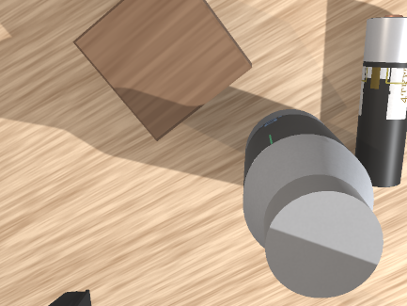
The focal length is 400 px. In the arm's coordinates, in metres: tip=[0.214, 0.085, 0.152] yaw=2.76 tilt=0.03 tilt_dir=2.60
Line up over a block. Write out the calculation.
Block: pixel (163, 50)
Where the gripper would land: (257, 190)
Gap right in the picture ≈ -0.033 m
Gap up in the picture ≈ 0.066 m
Picture right, in the arm's axes = (cos(yaw), sin(yaw)) = (cos(2.76), sin(2.76)) = (-0.928, 0.372)
Picture up, in the arm's axes = (-sin(yaw), cos(yaw)) = (-0.372, -0.928)
Move = gap right × picture right + gap up × picture up = -0.033 × (-0.928, 0.372) + 0.066 × (-0.372, -0.928) = (0.006, -0.074) m
Goal = tip + move = (0.214, 0.085) + (0.006, -0.074) = (0.220, 0.011) m
Length of the move = √(0.006² + (-0.074)²) = 0.074 m
Already lined up (within 0.02 m)? 0.074 ≥ 0.02, so no
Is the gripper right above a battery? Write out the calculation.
Battery: pixel (386, 96)
Where the gripper would land: (257, 190)
Gap right in the picture ≈ 0.052 m
Gap up in the picture ≈ 0.048 m
Picture right, in the arm's axes = (cos(yaw), sin(yaw)) = (cos(2.76), sin(2.76)) = (-0.928, 0.372)
Picture up, in the arm's axes = (-sin(yaw), cos(yaw)) = (-0.372, -0.928)
Move = gap right × picture right + gap up × picture up = 0.052 × (-0.928, 0.372) + 0.048 × (-0.372, -0.928) = (-0.066, -0.025) m
Goal = tip + move = (0.214, 0.085) + (-0.066, -0.025) = (0.148, 0.060) m
Length of the move = √((-0.066)² + (-0.025)²) = 0.071 m
Lined up (within 0.02 m)? 0.071 ≥ 0.02, so no
